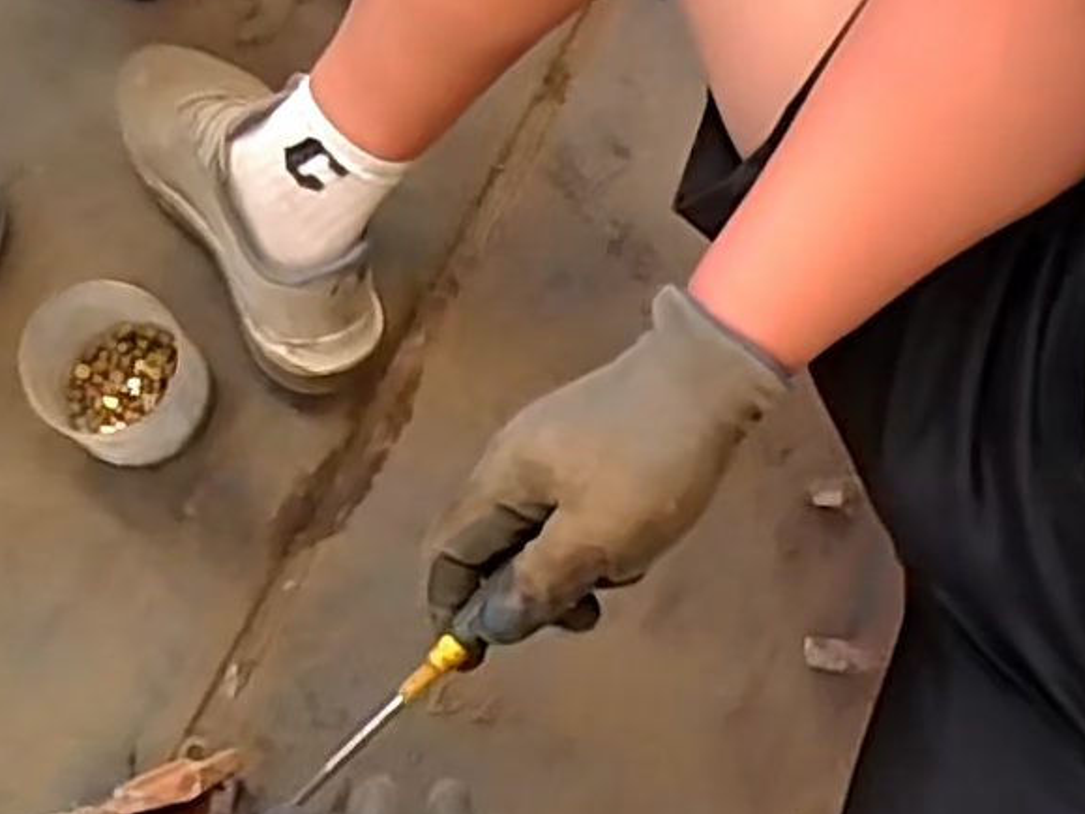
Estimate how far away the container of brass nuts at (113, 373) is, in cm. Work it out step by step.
Opposite edges: (18, 373), (211, 373)
True size ≈ 13.7 cm
Apparent size = 211 - 18 = 193 px
Focal length ≈ 1180 px
Distance = focal length · true size / apparent size = 1180 · 13.7 / 193 = 83.8 cm
